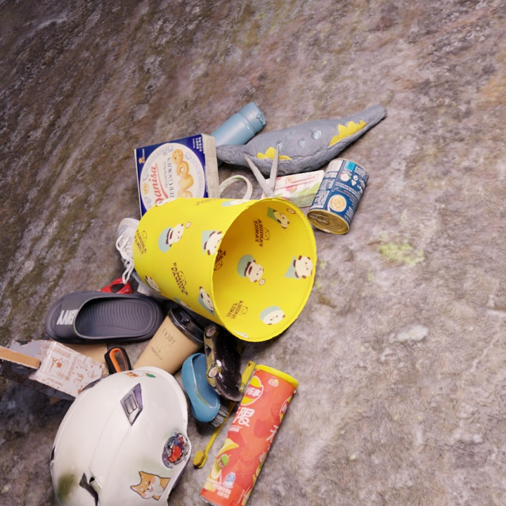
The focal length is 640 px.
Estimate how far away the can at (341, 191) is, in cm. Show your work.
Edge pixels: (352, 161), (324, 231)
Physical size across the line of sight ≈ 13.1 cm
Size in the image = √((352 - 324)² + (231 - 161)²) = 75 px
Depth = focal length × physical size / size in the image = 640 × 13.1 / 75 = 111.8 cm
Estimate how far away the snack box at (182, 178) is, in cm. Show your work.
Edge pixels: (137, 181), (217, 163)
Physical size across the line of sight ≈ 16.8 cm
Size in the image = √((217 - 137)² + (181 - 163)²) = 82 px
Depth = focal length × physical size / size in the image = 640 × 16.8 / 82 = 131.1 cm
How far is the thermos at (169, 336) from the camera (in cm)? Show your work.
Edge pixels: (176, 305), (135, 368)
Physical size across the line of sight ≈ 13.2 cm
Size in the image = √((176 - 135)² + (368 - 305)²) = 75 px
Depth = focal length × physical size / size in the image = 640 × 13.2 / 75 = 112.6 cm
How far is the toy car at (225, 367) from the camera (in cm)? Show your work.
Edge pixels: (220, 326), (225, 399)
Physical size across the line of sight ≈ 11.9 cm
Size in the image = √((225 - 220)² + (399 - 326)²) = 73 px
Depth = focal length × physical size / size in the image = 640 × 11.9 / 73 = 104.3 cm
